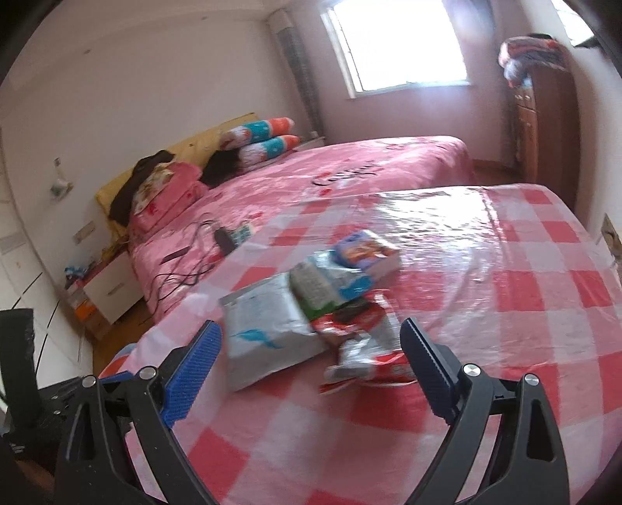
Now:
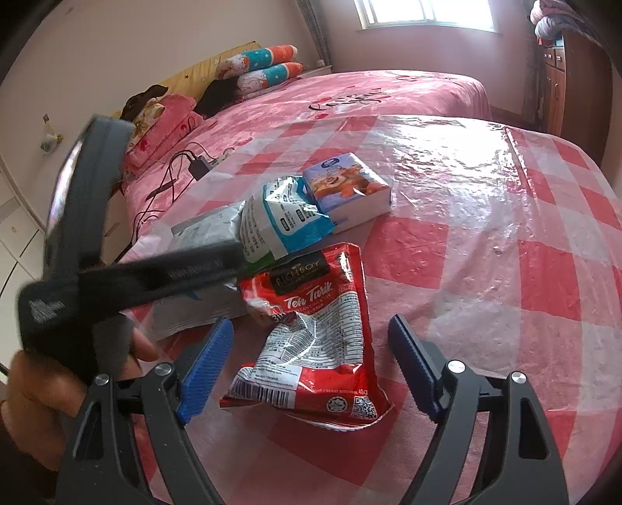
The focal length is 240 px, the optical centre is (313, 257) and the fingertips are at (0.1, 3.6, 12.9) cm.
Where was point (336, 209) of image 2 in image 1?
[368, 269]
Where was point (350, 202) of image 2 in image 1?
[376, 263]
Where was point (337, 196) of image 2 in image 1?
[366, 260]
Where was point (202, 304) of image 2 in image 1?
[282, 351]
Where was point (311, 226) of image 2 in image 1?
[357, 281]
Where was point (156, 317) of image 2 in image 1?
[236, 370]
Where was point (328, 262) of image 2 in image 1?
[370, 300]
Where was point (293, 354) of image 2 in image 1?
[362, 351]
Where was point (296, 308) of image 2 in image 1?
[356, 330]
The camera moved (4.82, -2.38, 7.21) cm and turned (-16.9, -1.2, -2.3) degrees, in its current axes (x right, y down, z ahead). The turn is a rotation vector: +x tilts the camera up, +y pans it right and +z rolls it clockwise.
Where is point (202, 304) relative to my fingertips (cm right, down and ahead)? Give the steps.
In image 1: (282, 351)
Lens distortion: too large to triangulate
Estimated depth ≈ 15.2 cm
Right of the camera ≈ -7.7 cm
Down from the camera ≈ 3.3 cm
Offset = (right, down, depth) − fingertips = (-7.7, 3.3, 15.2) − (0.1, 3.6, 12.9) = (-7.8, -0.3, 2.3) cm
Between the fingers? no
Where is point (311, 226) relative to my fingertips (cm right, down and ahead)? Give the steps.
In image 1: (357, 281)
Lens distortion: small
Without the rotation = (357, 281) rotated by (16.9, 1.2, 2.3) degrees = (363, 211)
Parallax in x = 363 − 311 = 52 px
Pixels from centre = 363 − 313 = 50 px
Depth = (focal length × move right − pixels from centre × move ahead) / parallax = (240 × 4.82 − 50 × 7.21) / 52 = (1156.8 − 360.5) / 52 = 796.3 / 52 = 15.3 cm
Right of the camera = (x − centre x) × depth / focal length = (311 − 313) × 15.3 / 240 = -0.1 cm
Down from the camera = (y − centre y) × depth / focal length = (226 − 257) × 15.3 / 240 = -2.0 cm
Offset = (right, down, depth) − fingertips = (-0.1, -2.0, 15.3) − (0.1, 3.6, 12.9) = (-0.2, -5.6, 2.4) cm
Between the fingers? no
